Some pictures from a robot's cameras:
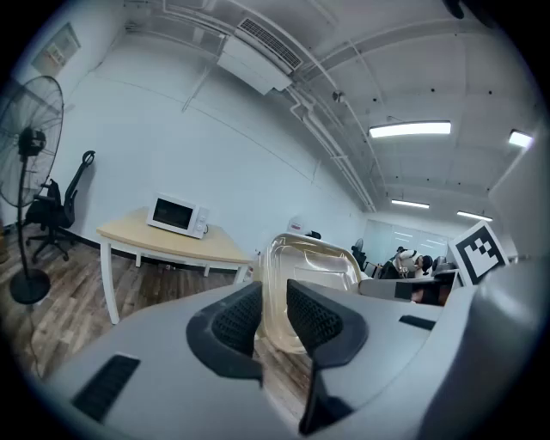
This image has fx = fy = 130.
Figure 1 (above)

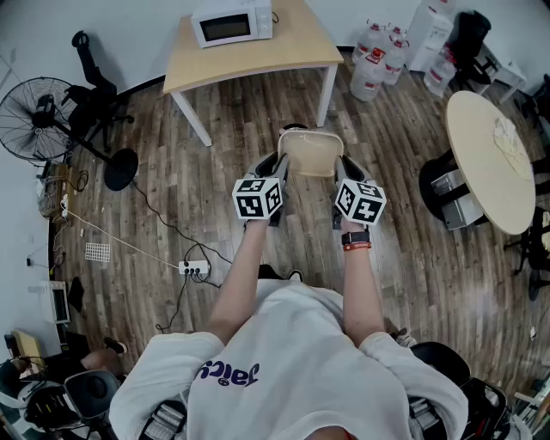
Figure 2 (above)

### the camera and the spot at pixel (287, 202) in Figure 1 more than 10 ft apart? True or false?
False.

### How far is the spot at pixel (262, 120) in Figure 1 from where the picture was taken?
6.3 ft.

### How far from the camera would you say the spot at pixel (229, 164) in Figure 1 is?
5.9 ft.

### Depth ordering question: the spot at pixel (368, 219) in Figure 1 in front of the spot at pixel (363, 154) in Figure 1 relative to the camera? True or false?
False.

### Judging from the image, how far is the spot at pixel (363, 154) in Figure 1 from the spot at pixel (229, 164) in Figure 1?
12.4 ft.

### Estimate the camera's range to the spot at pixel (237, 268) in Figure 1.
7.1 ft.

